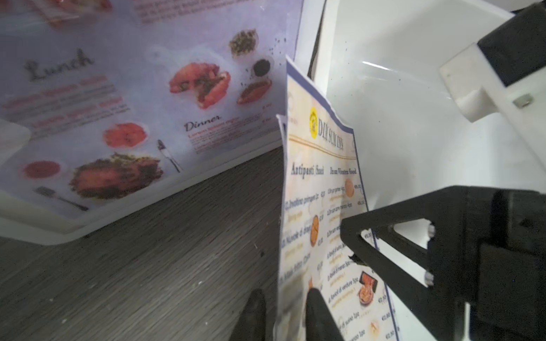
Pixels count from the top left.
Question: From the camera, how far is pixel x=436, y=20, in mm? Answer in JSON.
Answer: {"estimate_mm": 185}

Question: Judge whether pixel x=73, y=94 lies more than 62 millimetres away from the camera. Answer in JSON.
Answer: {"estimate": true}

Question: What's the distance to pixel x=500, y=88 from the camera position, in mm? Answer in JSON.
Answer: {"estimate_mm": 110}

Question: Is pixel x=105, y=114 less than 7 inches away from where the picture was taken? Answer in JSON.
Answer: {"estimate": true}

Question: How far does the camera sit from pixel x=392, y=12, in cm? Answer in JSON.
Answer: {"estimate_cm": 18.0}

